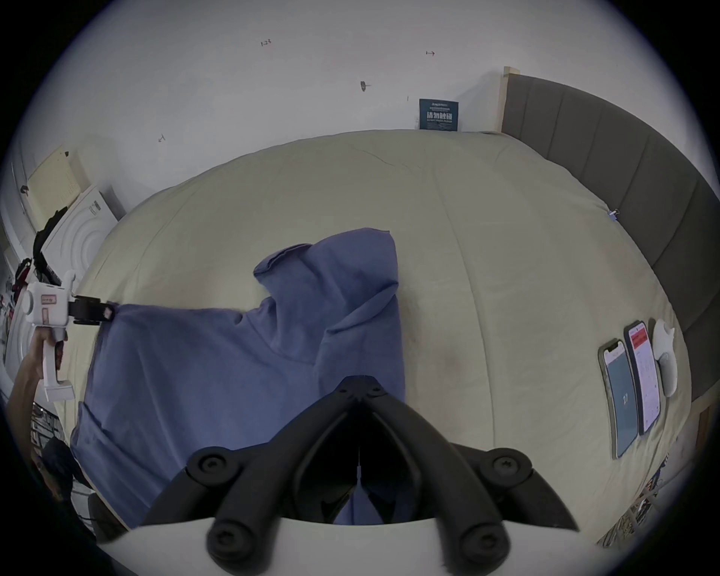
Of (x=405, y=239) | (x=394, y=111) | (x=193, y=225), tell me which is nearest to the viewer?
(x=405, y=239)

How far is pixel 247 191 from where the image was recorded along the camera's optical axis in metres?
0.402

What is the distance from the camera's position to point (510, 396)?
137mm

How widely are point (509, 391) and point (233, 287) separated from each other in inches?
12.30

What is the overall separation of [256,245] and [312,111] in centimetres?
75.2

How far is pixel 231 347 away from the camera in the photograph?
181mm

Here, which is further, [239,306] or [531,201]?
[531,201]

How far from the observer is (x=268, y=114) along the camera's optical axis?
0.627 metres

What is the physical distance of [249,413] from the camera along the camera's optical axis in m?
0.147

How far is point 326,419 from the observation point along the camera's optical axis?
0.232 ft

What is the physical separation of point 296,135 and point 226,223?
65.7 cm

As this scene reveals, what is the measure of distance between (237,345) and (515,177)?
566 mm

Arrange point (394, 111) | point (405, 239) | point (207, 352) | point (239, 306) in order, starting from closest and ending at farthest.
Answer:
point (207, 352), point (239, 306), point (405, 239), point (394, 111)

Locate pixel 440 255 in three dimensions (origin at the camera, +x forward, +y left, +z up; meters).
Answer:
(0.232, -0.092, 0.038)

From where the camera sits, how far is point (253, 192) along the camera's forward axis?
39.1cm

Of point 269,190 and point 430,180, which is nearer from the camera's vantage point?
point 430,180

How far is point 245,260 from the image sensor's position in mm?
259

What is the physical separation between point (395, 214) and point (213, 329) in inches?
10.59

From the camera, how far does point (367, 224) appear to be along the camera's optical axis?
0.276m

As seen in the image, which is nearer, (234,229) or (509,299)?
(509,299)

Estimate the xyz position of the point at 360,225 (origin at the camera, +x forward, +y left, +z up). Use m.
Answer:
(0.274, -0.001, 0.083)

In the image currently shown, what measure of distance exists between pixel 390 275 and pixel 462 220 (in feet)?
0.567

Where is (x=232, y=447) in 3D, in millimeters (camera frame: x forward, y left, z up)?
(129, 111, -138)
